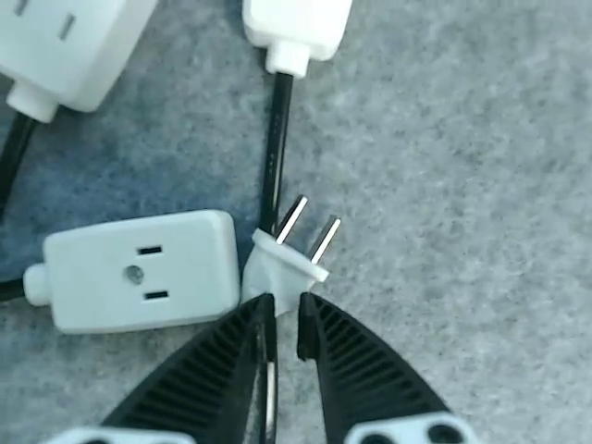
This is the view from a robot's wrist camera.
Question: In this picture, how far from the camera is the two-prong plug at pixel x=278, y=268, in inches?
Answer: 5.4 in

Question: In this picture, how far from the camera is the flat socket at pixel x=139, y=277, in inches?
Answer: 5.4 in

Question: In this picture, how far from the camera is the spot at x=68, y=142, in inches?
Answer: 5.8 in

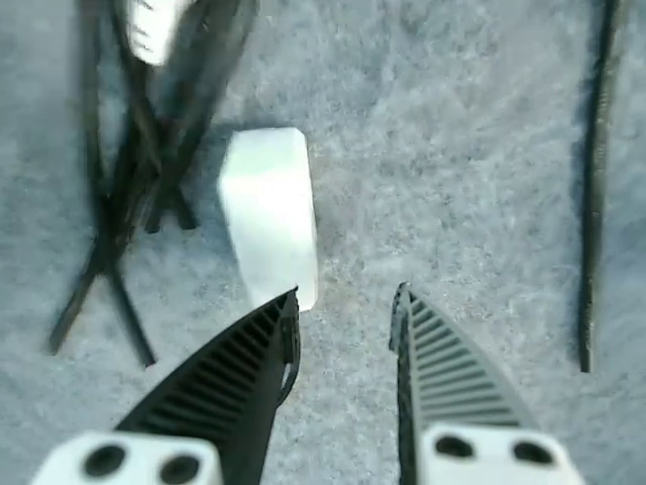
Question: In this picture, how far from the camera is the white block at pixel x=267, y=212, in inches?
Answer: 5.9 in

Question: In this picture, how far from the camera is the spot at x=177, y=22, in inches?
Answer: 5.8 in

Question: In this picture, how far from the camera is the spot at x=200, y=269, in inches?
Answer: 7.4 in

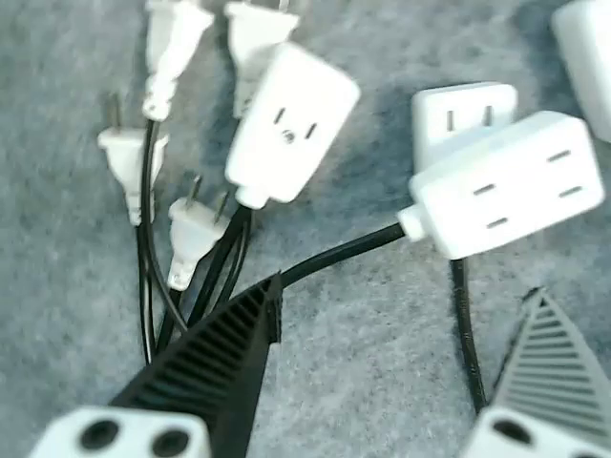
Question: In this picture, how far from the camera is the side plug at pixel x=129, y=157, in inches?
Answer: 8.0 in

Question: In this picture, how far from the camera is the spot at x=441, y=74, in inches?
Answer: 6.6 in

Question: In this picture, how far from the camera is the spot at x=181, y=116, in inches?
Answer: 7.8 in

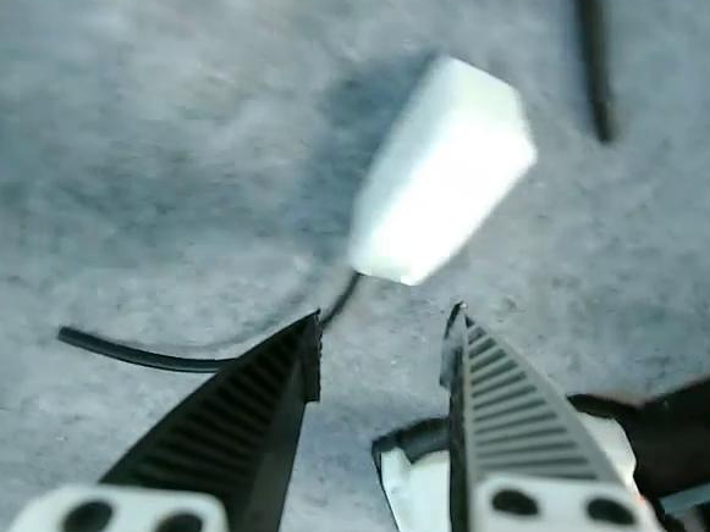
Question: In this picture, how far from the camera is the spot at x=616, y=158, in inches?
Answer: 7.7 in

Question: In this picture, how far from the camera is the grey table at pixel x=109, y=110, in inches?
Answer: 6.9 in

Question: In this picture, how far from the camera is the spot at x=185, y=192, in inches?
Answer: 7.5 in

